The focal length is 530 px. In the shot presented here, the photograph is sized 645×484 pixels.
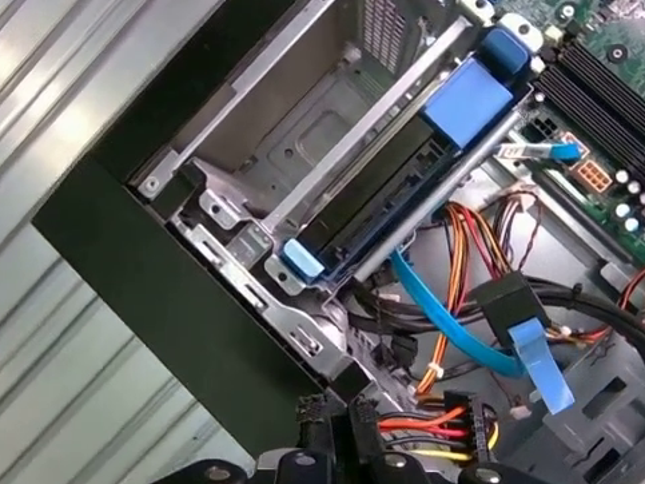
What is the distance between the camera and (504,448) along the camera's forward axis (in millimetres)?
340

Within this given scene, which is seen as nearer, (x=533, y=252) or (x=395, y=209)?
(x=395, y=209)

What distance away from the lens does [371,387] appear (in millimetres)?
185

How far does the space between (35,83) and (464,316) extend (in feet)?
1.092

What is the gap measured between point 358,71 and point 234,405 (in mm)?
240

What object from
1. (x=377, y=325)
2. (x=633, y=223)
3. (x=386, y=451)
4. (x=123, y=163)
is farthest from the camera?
(x=633, y=223)

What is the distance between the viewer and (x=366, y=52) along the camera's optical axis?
13.03 inches

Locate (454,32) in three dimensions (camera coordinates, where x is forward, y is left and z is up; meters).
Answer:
(0.195, -0.049, 0.077)

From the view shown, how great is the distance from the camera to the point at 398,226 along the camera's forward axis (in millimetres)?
204

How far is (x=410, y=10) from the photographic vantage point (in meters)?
0.230

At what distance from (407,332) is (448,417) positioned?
110mm

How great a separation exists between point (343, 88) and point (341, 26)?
0.059 metres

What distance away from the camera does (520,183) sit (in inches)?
12.94

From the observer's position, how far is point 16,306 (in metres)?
0.374

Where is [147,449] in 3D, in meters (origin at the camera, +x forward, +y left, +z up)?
(0.367, 0.123, -0.146)

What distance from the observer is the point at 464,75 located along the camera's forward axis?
19.1 cm

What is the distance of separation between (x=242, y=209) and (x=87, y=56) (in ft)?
0.736

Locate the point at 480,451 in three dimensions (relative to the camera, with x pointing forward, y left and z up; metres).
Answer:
(0.169, -0.049, -0.065)

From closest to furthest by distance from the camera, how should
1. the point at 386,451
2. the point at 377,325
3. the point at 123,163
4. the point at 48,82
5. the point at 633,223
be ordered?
the point at 386,451 < the point at 123,163 < the point at 377,325 < the point at 633,223 < the point at 48,82

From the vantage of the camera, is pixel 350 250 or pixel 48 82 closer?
pixel 350 250

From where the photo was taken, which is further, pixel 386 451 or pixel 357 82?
pixel 357 82

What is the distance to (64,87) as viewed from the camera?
0.366 metres

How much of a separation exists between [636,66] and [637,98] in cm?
2.2
